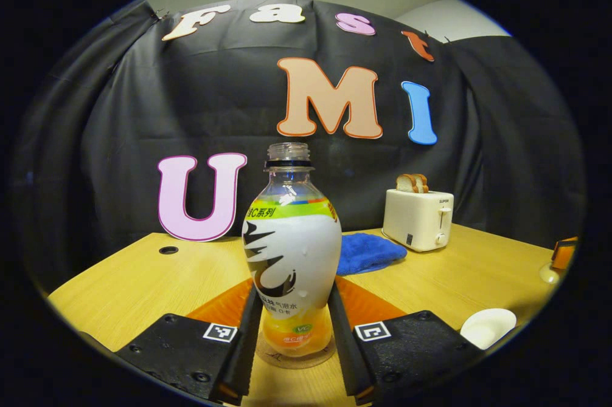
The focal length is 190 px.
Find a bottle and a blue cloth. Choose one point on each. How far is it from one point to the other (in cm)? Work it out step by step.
Bottle: pixel (292, 229), depth ≈ 8.8 cm
Blue cloth: pixel (370, 253), depth ≈ 34.5 cm
Gap in the image plane ≈ 18.9 cm
Depth gap = 34.5 - 8.8 = 25.7 cm
Distance = √(gap in the image plane² + depth gap²) = √(18.9² + 25.7²) = 31.9 cm
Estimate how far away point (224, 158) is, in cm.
52.7
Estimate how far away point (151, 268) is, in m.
0.29
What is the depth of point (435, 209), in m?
0.35
